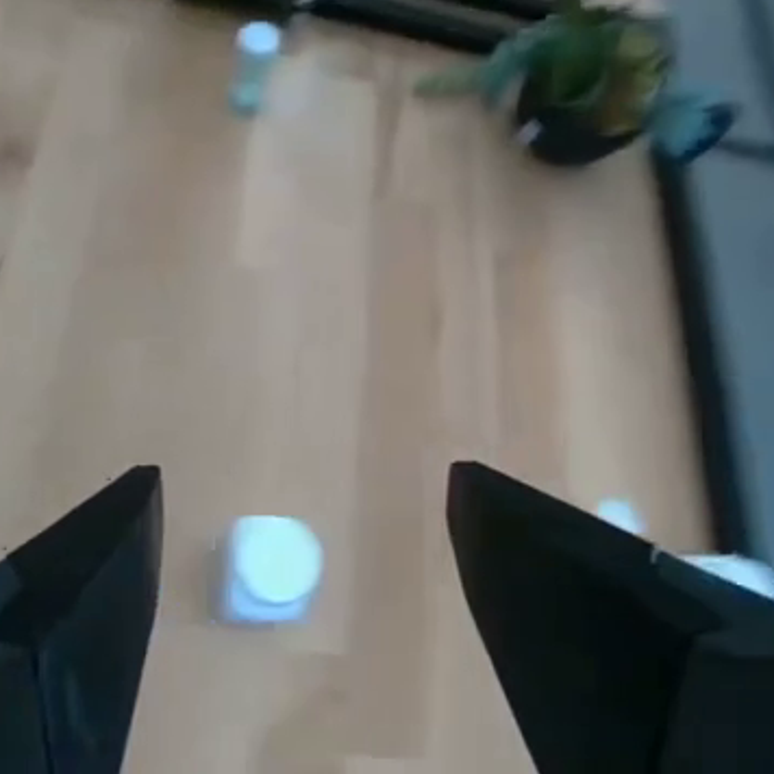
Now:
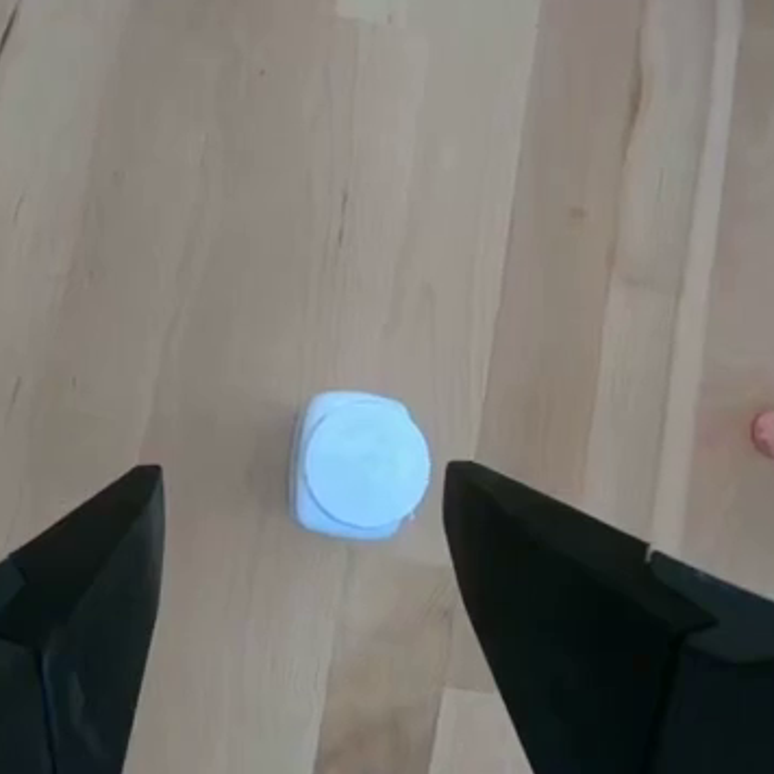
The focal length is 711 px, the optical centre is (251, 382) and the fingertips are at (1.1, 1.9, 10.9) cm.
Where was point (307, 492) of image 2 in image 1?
[237, 585]
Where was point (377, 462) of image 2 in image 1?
[292, 549]
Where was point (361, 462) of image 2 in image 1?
[281, 549]
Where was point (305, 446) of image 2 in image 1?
[233, 554]
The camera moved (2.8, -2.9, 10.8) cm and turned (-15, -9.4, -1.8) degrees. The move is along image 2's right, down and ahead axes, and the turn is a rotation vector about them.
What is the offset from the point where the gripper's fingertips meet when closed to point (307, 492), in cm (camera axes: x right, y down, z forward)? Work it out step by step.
Match in image 1: (237, 585)
Lens distortion: small
Corrected for the turn = (237, 585) rotated by (15, 9.4, 1.8) degrees = (350, 396)
Disparity in y = 396 - 492 = -96 px
Pixels from centre = 396 - 382 = 14 px
Depth = (focal length · move down - pixels from centre · move ahead) / disparity = (711 · (-2.9) - 14 · 10.8) / (-96) = (-2061.9 - 151.2) / (-96) = -2213.1 / (-96) = 23.1 cm
Right of the camera = (x - centre x) · depth / focal length = (307 - 251) · 23.1 / 711 = 1.8 cm
Down from the camera = (y - centre y) · depth / focal length = (492 - 382) · 23.1 / 711 = 3.6 cm
Offset = (right, down, depth) - fingertips = (1.8, 3.6, 23.1) - (1.1, 1.9, 10.9) = (0.7, 1.7, 12.2) cm
Between the fingers? no
